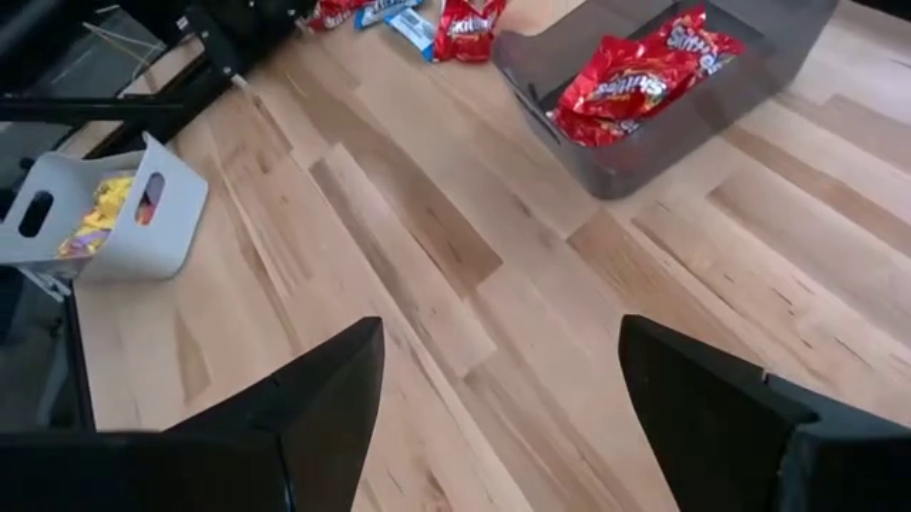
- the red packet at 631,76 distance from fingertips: 29.7 centimetres
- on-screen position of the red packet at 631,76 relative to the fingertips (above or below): above
